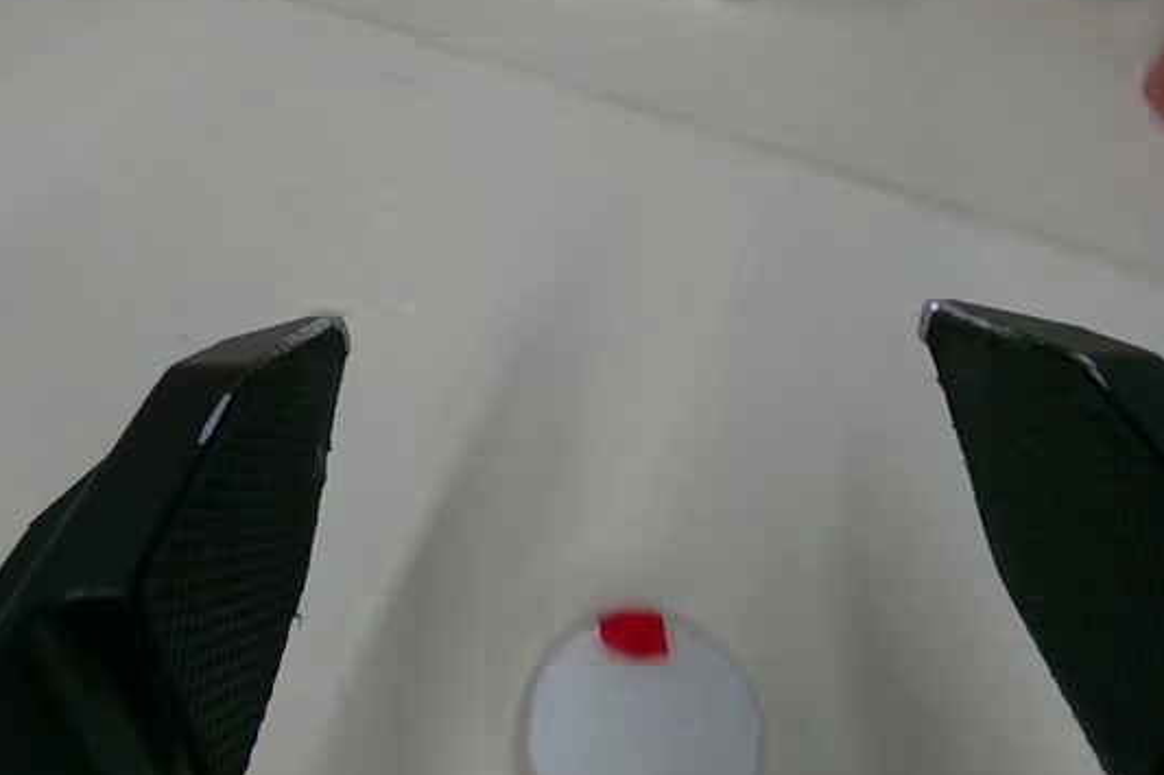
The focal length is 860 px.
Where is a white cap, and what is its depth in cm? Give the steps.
Pixel: (640, 719)
Edges: (523, 706), (758, 706)
Size in the image = 758 − 523 = 235 px
True size ≈ 3.8 cm
Distance from the camera = focal length × true size ÷ size in the image = 860 × 3.8 ÷ 235 = 13.9 cm
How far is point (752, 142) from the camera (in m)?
0.256
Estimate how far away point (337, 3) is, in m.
0.285
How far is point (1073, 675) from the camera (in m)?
0.074
